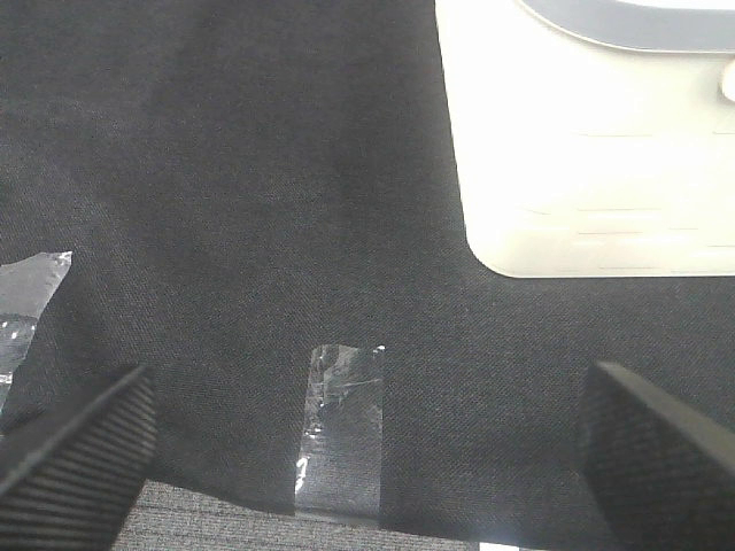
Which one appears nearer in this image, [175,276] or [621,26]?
[621,26]

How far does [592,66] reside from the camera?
219 millimetres

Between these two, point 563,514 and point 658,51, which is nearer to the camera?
point 658,51

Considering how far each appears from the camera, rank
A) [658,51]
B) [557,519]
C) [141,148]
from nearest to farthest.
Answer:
[658,51]
[557,519]
[141,148]

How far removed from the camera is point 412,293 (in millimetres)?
359

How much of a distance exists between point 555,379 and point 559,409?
0.68 inches

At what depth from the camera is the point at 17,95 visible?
0.44 meters

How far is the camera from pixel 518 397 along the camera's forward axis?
1.068ft

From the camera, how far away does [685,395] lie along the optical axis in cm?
33.0

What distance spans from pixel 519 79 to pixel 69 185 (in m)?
0.31

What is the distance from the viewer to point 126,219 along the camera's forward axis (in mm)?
382

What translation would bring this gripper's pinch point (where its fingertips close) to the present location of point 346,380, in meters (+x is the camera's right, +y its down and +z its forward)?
(-0.013, 0.040, 0.207)

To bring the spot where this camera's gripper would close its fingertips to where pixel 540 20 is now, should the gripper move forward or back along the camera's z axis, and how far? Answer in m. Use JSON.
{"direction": "forward", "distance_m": 0.096}

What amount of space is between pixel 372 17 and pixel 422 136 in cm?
14.2

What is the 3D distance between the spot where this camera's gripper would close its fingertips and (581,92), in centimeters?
17.0

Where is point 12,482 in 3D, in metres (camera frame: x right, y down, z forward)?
(-0.046, 0.029, 0.075)

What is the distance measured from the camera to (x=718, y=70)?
0.713 ft

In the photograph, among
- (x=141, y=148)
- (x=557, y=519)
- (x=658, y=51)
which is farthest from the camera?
(x=141, y=148)

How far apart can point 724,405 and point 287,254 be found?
0.27 m

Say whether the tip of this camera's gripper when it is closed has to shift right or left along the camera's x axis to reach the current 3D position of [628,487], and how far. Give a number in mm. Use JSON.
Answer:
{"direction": "right", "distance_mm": 46}

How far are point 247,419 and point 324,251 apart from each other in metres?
0.12

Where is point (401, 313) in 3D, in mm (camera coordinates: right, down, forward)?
(21, 36, 352)

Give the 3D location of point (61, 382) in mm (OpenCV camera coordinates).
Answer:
(-170, 71, 322)

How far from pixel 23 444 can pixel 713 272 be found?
1.280 feet

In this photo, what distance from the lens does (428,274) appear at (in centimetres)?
36.7

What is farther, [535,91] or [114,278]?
[114,278]

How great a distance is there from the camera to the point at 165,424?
12.29 inches
